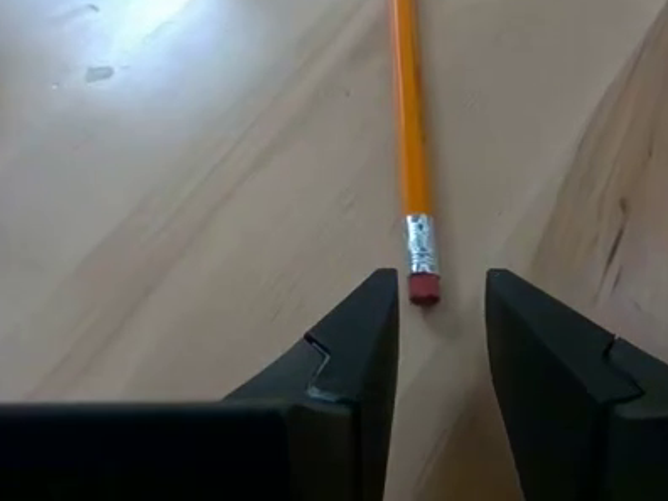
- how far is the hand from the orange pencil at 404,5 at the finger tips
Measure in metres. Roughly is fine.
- Approx. 0.09 m
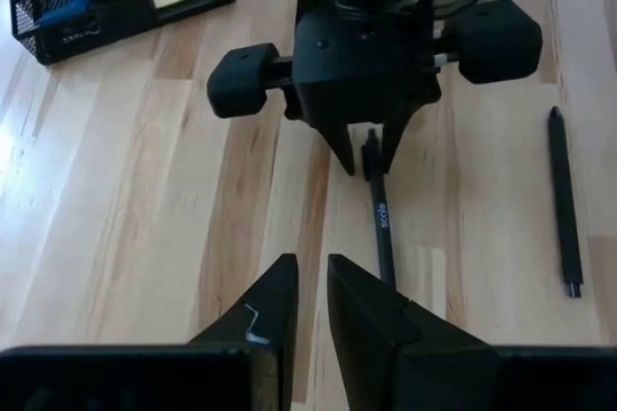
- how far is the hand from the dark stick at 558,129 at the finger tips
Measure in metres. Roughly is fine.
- Approx. 0.27 m
